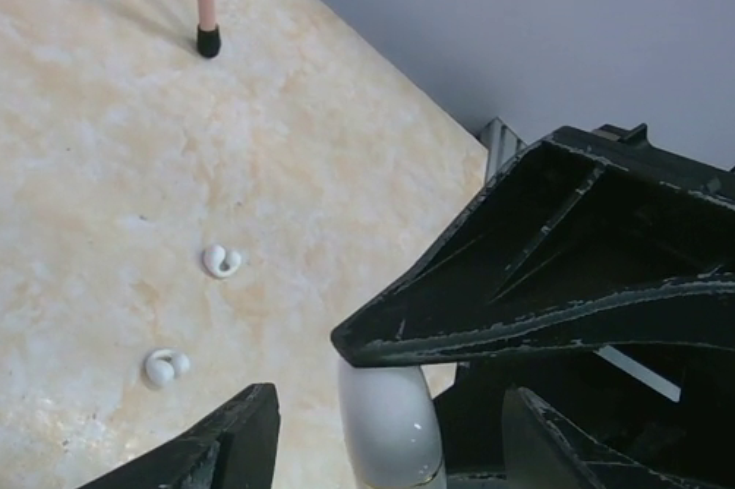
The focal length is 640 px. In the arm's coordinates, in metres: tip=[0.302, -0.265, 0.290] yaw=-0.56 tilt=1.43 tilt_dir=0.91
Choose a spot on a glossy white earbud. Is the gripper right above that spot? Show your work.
Glossy white earbud: at (221, 259)
Where the gripper would land: (385, 404)
Gap right in the image ≈ 0.042 m (measured parallel to the ground, though from here the point appears left of the landing spot)
Gap up in the image ≈ 0.214 m
Image right, in the arm's axes = (cos(yaw), sin(yaw)) = (cos(-0.56), sin(-0.56)) = (0.847, -0.531)
Image up, in the arm's axes = (-sin(yaw), cos(yaw)) = (0.531, 0.847)
Move = gap right × image right + gap up × image up = 0.042 × (0.847, -0.531) + 0.214 × (0.531, 0.847) = (0.149, 0.159) m
New position = tip + move = (0.302, -0.265) + (0.149, 0.159) = (0.451, -0.106) m
Length of the move = √(0.149² + 0.159²) = 0.218 m
Lined up (within 0.02 m)? 0.218 ≥ 0.02, so no
